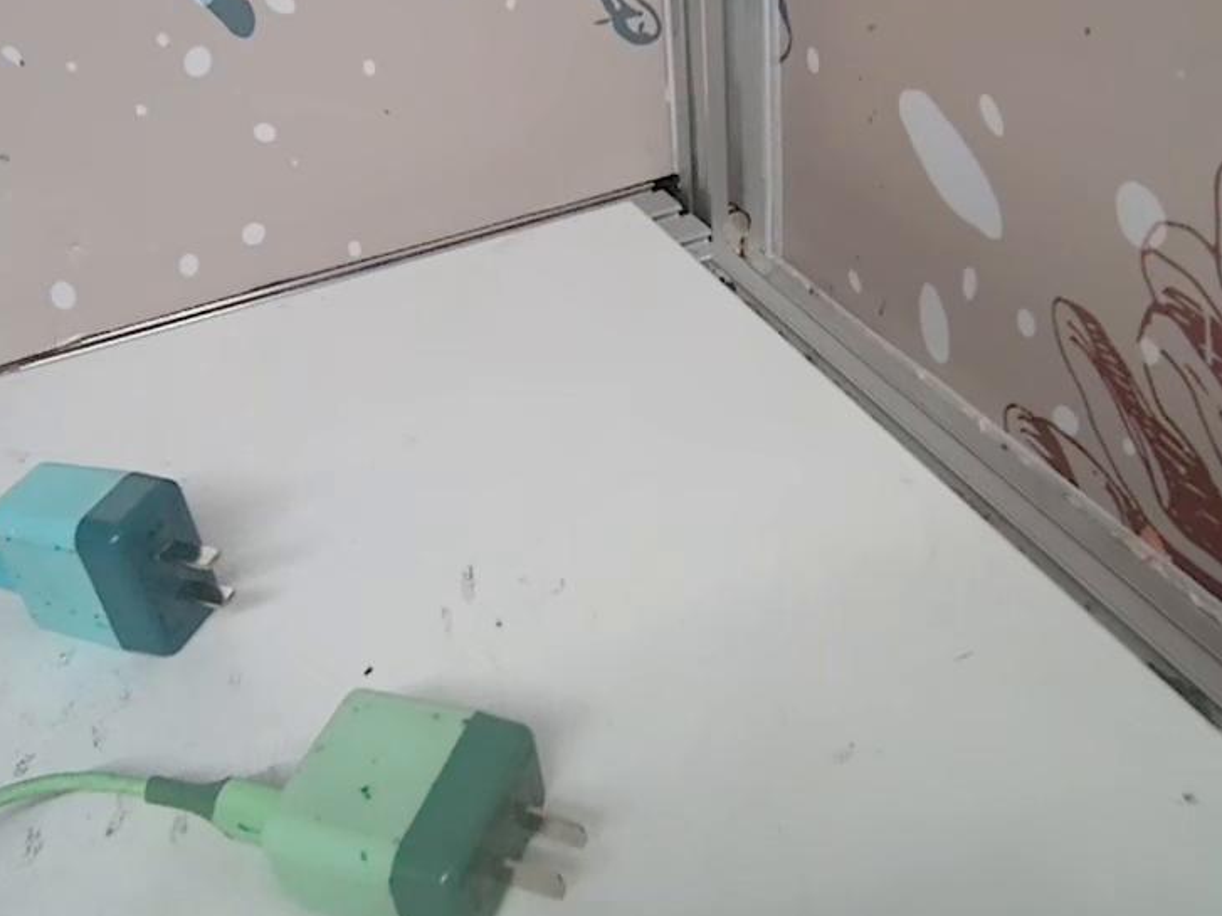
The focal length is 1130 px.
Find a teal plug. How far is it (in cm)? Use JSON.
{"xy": [98, 552], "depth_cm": 27.9}
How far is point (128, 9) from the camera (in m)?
0.432
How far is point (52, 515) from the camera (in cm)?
28.4
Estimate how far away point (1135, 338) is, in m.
0.350
